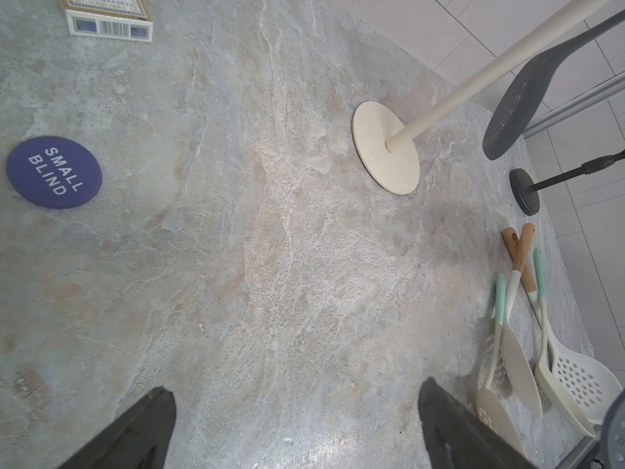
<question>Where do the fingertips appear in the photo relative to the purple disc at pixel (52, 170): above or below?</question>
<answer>The fingertips appear below the purple disc at pixel (52, 170) in the photo.</answer>
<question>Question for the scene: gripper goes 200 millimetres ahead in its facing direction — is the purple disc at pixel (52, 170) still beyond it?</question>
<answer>no</answer>
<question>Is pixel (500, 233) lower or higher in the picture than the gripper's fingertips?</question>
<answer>Pixel (500, 233) is higher in the picture.</answer>
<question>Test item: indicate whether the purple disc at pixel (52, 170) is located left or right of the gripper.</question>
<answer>The purple disc at pixel (52, 170)? left.</answer>
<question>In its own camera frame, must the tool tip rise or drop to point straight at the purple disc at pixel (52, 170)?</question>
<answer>In the picture, up.</answer>
